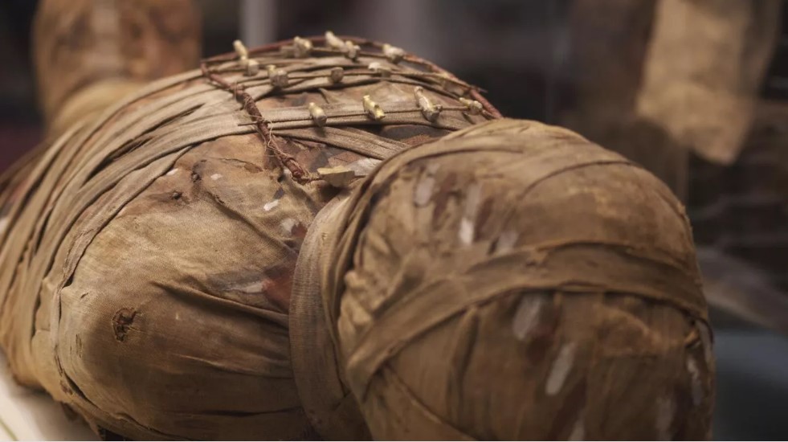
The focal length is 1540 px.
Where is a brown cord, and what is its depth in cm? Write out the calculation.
Location: (261, 126)
Edge pixels: (205, 62), (306, 182)
Size in pixels = sqrt((306 - 205)**2 + (182 - 62)**2) = 157 px
Actual size ~ 11.0 cm
Depth = focal length * actual size / size in pixels = 1540 * 11.0 / 157 = 107.9 cm
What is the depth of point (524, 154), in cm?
88.6
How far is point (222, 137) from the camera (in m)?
1.08
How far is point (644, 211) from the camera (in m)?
0.87
